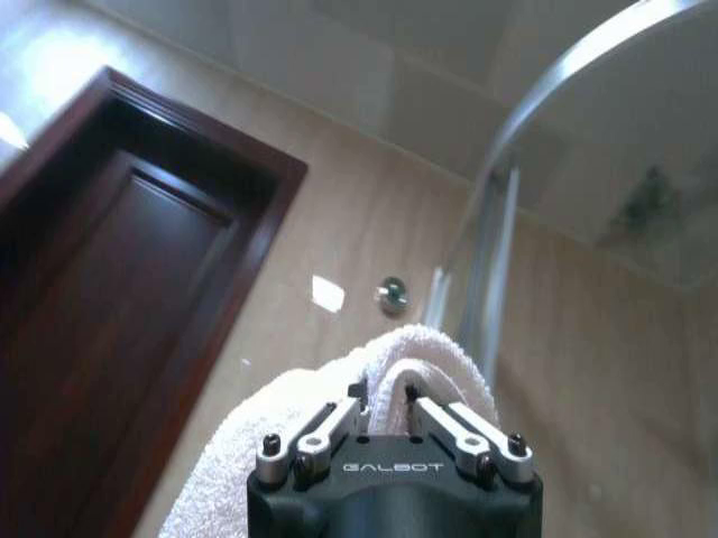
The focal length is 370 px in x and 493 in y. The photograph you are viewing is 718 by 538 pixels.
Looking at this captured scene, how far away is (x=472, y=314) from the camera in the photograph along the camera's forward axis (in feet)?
2.282

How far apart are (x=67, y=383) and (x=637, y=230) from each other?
69.90 inches

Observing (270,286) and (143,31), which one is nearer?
(270,286)

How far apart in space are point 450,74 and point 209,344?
3.115ft

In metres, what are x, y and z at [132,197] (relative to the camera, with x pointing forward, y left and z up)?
(1.283, 0.813, 0.204)

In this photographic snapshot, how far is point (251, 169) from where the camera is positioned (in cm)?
128.8

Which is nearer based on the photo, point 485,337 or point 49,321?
point 485,337

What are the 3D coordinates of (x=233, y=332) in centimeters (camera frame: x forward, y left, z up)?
(103.4, 36.5, -12.3)

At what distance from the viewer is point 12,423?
95.0cm

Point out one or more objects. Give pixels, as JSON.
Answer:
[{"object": "towel", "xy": [265, 408]}]

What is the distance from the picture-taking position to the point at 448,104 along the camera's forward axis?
1220 mm

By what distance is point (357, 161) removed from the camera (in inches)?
53.74

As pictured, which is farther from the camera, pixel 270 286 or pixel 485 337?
pixel 270 286

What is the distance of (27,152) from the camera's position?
1.142 m

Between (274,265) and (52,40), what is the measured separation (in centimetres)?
116.5

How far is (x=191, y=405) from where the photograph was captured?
923 millimetres

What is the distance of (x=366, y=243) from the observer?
4.011ft

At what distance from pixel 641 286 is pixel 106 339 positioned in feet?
5.788
